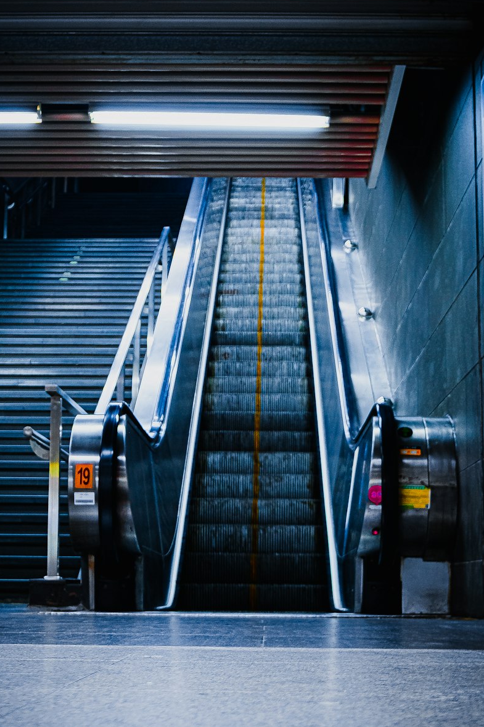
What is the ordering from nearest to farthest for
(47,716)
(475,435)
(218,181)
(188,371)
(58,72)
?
(47,716) < (475,435) < (58,72) < (188,371) < (218,181)

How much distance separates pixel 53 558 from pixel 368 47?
3559mm

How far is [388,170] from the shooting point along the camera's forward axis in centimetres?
906

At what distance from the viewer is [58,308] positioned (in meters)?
11.1

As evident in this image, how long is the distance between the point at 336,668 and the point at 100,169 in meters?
6.15

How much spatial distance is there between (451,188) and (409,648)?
3648 mm

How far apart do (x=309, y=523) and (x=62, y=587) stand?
9.02 ft

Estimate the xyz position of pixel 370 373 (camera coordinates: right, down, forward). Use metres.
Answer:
(1.22, 0.09, 9.03)

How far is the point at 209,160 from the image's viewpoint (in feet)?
25.2

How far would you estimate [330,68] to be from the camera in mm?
6152

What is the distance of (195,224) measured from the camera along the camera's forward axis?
469 inches

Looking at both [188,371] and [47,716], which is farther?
[188,371]

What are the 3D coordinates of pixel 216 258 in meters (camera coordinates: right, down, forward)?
(-0.34, -1.37, 12.46)

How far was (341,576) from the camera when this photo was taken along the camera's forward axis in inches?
269

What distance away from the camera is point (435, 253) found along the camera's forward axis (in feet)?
21.5

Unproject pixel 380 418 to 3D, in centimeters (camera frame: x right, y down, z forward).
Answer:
(84, 33, 579)

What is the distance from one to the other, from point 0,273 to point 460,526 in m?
8.46

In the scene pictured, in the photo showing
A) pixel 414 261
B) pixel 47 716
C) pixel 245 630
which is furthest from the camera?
pixel 414 261

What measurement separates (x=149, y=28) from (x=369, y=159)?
2.61m

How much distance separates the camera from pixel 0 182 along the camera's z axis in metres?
15.6

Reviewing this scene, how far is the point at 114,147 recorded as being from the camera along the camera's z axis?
295 inches

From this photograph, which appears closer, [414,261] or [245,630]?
[245,630]

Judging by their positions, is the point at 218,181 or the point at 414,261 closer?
the point at 414,261
